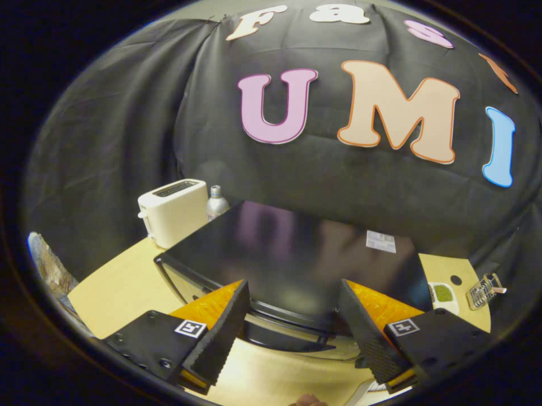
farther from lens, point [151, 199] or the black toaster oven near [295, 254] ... point [151, 199]
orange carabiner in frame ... no
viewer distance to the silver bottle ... 18.0 inches
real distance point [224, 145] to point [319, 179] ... 15.9 inches
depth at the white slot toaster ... 17.7 inches
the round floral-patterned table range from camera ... round floral-patterned table not found
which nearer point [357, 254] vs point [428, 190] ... point [357, 254]
